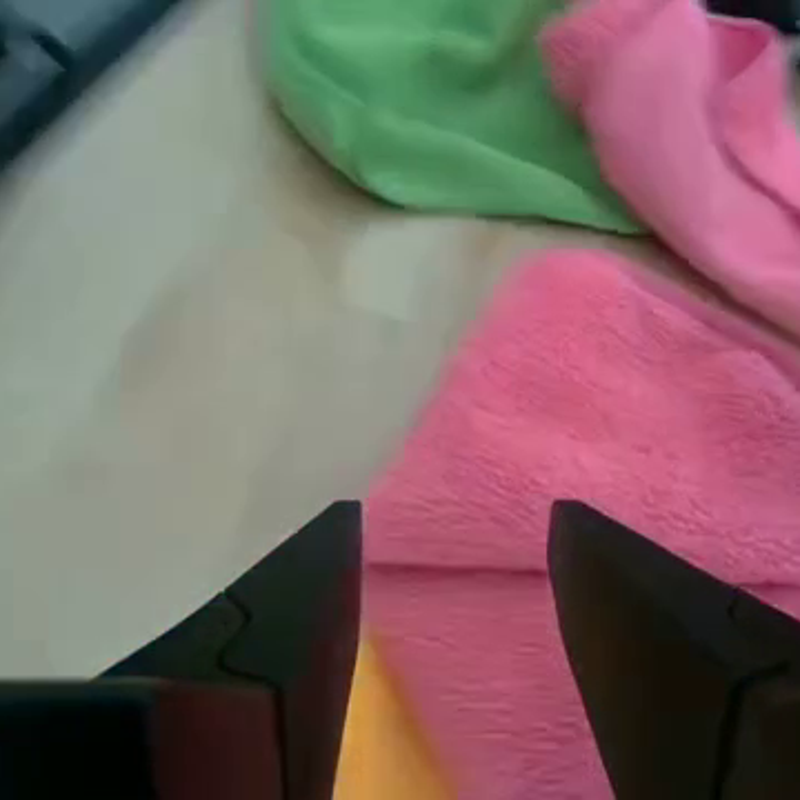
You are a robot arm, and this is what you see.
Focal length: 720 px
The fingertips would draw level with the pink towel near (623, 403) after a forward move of 7.1 cm.
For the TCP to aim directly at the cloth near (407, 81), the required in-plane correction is 0.8 cm left and 7.5 cm up.
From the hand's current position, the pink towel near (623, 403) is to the right.
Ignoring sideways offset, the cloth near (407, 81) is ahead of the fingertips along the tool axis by 20.7 cm.
